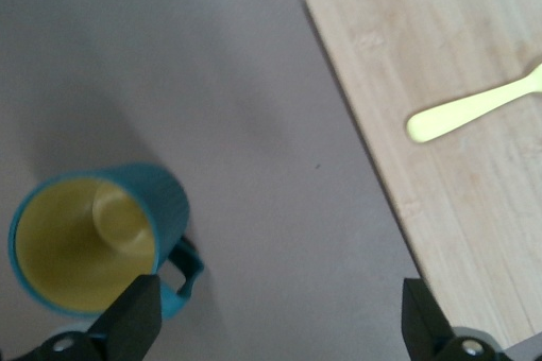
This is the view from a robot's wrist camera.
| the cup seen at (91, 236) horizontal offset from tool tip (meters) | left by 0.15 |
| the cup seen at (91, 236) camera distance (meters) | 0.31 |
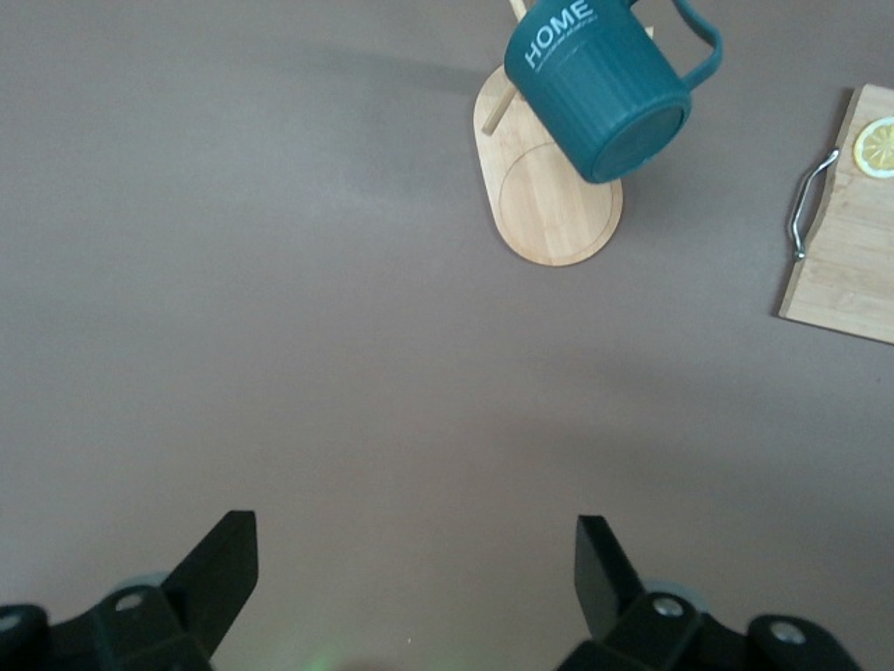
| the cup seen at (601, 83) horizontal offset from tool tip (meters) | right by 0.10 |
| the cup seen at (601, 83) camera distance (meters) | 0.31 |
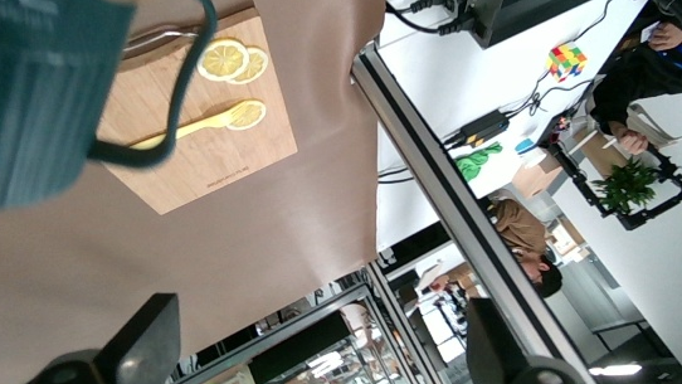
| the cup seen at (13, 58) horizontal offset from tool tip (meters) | left by 0.08 |
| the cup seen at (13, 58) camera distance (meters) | 0.13 |
